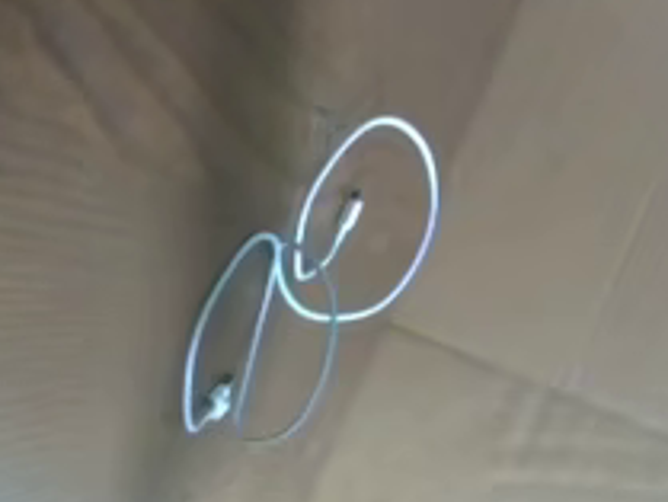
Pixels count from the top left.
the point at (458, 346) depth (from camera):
1.037 meters
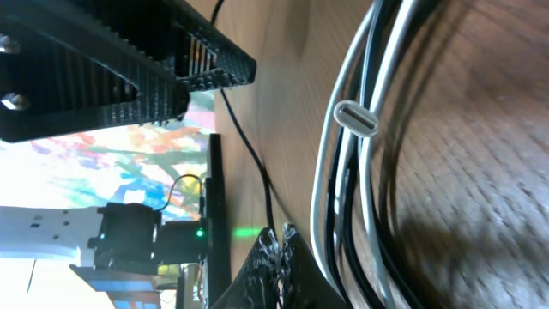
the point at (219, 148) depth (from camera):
0.520 meters
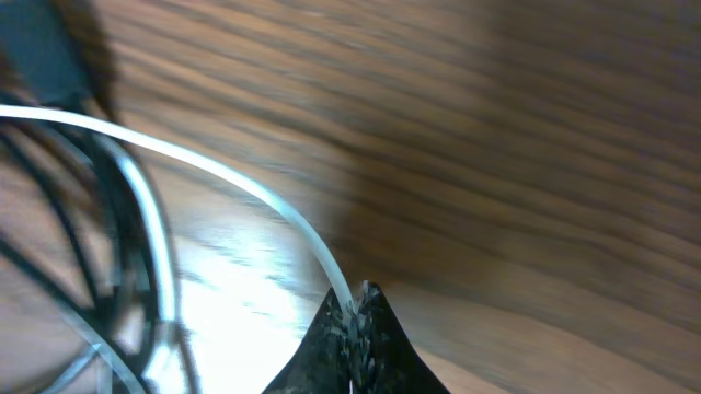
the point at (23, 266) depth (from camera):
0.114 meters
